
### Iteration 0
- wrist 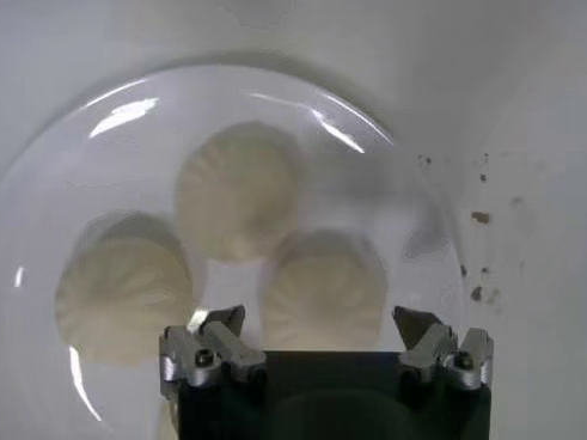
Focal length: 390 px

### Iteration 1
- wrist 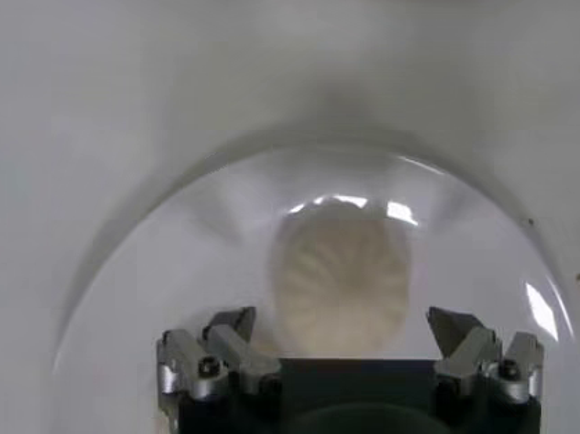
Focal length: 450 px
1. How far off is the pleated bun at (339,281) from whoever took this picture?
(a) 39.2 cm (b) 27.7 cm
b
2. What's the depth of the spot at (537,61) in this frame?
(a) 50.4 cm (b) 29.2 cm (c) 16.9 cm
b

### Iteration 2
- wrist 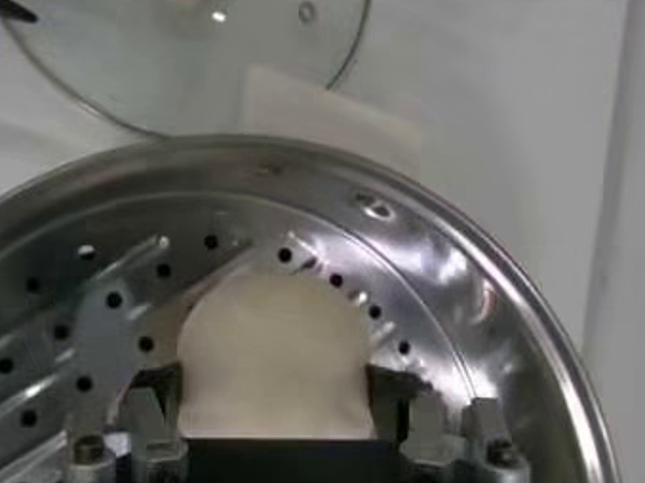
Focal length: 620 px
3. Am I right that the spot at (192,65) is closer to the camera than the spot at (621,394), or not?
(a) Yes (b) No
a
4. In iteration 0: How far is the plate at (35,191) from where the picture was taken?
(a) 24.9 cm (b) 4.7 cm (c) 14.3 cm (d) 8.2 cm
a
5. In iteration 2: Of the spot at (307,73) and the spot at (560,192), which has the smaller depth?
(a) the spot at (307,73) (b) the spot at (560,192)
a
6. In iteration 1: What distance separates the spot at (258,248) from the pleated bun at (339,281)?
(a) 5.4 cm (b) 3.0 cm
a
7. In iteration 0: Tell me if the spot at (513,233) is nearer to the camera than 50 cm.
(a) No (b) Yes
b
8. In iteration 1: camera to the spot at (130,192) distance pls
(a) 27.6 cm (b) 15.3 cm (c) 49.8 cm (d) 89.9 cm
a
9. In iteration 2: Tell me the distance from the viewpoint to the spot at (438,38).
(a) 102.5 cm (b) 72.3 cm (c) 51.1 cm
c
